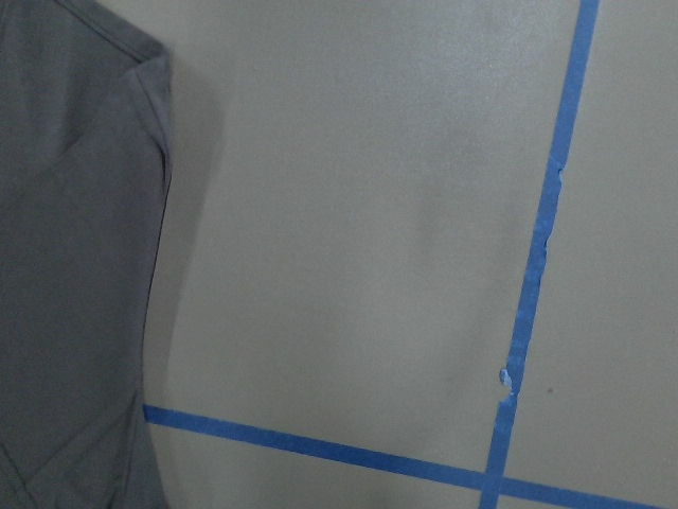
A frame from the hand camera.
the point at x=55, y=228 z-depth:
27.3cm
the point at x=492, y=282 z-depth:
26.9cm
the point at x=568, y=79 depth:
26.6cm
spatial distance the point at x=243, y=290 to the point at x=123, y=138:
10.7cm
